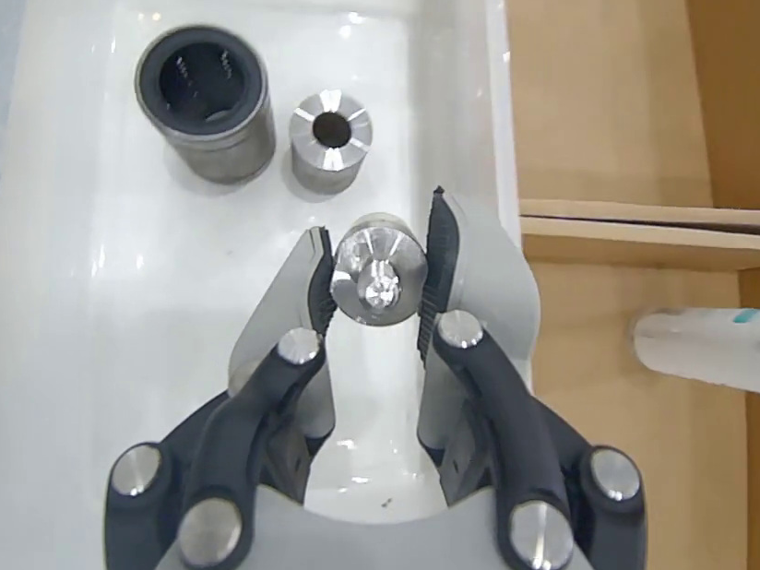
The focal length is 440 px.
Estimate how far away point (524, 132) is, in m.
0.279
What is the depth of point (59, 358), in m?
0.212
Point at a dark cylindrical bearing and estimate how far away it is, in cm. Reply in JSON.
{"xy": [199, 80], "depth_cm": 20.6}
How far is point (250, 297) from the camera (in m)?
0.237
